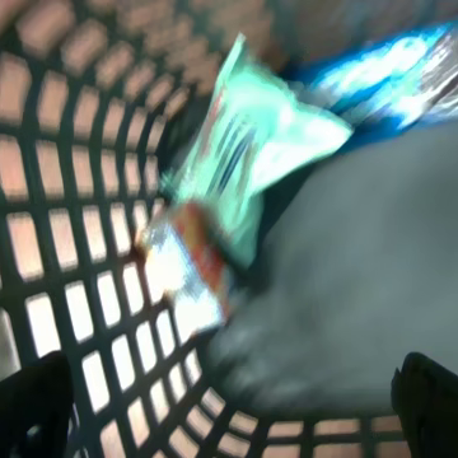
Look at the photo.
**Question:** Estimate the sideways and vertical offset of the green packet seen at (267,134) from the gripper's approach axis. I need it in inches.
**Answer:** You'd move 0.8 inches to the right and 0.9 inches up.

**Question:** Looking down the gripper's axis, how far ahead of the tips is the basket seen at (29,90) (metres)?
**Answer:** About 0.110 metres along the axis.

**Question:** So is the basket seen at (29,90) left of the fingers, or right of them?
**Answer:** Confirmed: left.

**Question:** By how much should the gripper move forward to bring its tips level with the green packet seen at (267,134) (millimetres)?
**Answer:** I'd say 145 millimetres.

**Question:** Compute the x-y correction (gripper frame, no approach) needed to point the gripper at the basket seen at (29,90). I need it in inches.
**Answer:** The alignment correction needed for the basket seen at (29,90) in the gripper frame is 3.3 inches to the left and 1.9 inches up.

